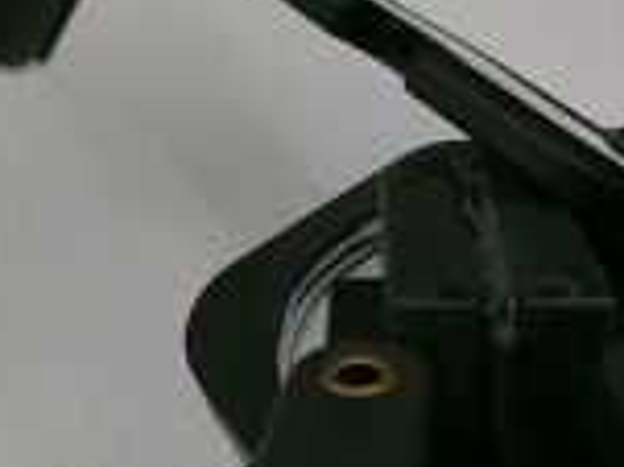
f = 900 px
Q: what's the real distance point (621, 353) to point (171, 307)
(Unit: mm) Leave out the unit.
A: 200
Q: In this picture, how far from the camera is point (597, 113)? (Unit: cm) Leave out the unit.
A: 28.5
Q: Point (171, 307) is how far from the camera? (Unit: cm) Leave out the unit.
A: 26.1
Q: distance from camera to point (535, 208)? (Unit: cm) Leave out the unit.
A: 9.2
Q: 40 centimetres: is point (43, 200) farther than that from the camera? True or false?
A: false
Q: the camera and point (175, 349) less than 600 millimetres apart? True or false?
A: true
